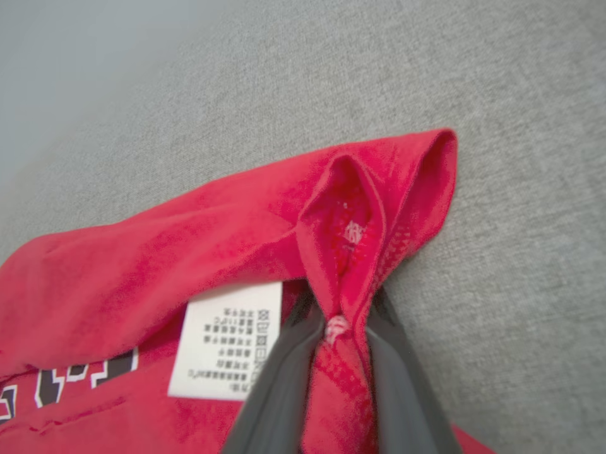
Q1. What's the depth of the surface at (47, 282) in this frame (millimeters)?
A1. 144

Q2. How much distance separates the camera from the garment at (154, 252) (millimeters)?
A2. 116

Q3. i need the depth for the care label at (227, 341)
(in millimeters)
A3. 83

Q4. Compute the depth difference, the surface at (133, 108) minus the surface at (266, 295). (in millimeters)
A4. 172

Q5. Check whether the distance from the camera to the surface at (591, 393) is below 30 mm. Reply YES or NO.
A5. NO.

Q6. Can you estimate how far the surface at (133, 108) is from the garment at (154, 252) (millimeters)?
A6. 194

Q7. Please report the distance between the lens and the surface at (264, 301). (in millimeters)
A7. 86

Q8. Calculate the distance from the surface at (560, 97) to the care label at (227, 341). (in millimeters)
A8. 112

